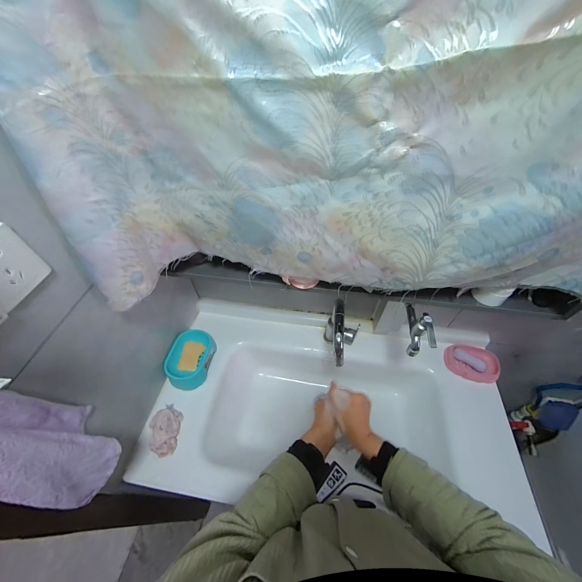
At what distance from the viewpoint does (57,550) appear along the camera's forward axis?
1044 mm

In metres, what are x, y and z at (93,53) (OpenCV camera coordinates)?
(-0.231, -0.278, 0.309)

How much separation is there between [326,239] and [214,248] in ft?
0.745

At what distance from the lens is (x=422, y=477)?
1.394 feet

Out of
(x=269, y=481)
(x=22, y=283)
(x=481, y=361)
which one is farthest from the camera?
(x=481, y=361)

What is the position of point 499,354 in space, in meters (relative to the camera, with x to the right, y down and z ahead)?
(0.849, 0.258, 1.074)

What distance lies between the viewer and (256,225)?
44.0 cm

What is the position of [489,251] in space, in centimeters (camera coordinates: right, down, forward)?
(28.7, -5.8, 38.1)

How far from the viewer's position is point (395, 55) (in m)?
0.260

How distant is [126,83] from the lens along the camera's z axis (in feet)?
1.092

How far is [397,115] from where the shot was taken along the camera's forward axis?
29.8 centimetres

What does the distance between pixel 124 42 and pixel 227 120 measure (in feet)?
0.435

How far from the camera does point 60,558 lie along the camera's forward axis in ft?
3.364

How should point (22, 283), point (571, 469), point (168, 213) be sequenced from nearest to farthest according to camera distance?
1. point (22, 283)
2. point (168, 213)
3. point (571, 469)

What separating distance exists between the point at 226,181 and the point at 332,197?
16.0 centimetres

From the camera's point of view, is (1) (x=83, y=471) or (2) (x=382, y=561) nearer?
(2) (x=382, y=561)

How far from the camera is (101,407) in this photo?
546 millimetres

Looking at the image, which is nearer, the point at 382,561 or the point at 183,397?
the point at 382,561

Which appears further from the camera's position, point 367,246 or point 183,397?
point 183,397

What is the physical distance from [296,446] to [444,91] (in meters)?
0.555

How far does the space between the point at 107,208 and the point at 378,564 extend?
0.580 meters

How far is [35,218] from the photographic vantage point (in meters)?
0.381

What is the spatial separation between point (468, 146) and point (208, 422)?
791 millimetres
